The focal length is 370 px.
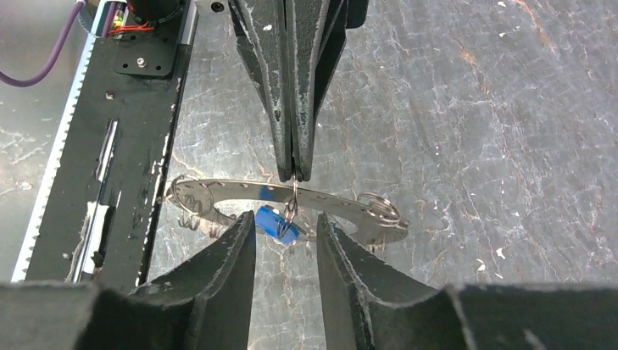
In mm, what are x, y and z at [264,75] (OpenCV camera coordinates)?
(-15, -34, 124)

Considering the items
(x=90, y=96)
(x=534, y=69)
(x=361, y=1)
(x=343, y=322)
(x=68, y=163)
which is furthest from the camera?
(x=534, y=69)

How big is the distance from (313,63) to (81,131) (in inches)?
14.77

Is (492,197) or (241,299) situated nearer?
(241,299)

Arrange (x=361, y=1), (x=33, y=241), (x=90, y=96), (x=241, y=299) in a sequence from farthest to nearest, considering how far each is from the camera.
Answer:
(x=90, y=96) > (x=33, y=241) > (x=361, y=1) > (x=241, y=299)

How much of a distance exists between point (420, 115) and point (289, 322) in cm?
26.3

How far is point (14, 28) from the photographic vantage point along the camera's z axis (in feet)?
1.436

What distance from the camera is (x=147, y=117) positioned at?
15.96 inches

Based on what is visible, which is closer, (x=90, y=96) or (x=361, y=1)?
(x=361, y=1)

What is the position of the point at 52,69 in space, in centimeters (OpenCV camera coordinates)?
(-30.8, -12.7, 42.0)

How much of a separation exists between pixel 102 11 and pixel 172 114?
0.599 feet

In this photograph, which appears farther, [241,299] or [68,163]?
[68,163]

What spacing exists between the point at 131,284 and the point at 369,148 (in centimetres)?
28.2

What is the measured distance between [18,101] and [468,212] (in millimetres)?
517

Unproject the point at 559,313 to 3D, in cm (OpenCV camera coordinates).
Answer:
(2.2, 1.2, 3.3)

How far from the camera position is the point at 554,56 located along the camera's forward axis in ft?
1.479

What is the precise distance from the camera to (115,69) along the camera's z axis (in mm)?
417

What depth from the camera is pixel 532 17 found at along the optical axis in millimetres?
468

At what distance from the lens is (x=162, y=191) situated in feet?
1.251

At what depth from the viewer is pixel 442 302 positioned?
1.48 inches

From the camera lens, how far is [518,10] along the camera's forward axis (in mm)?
470

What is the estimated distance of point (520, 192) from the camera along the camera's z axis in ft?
1.297

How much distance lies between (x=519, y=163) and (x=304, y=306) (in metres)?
0.275
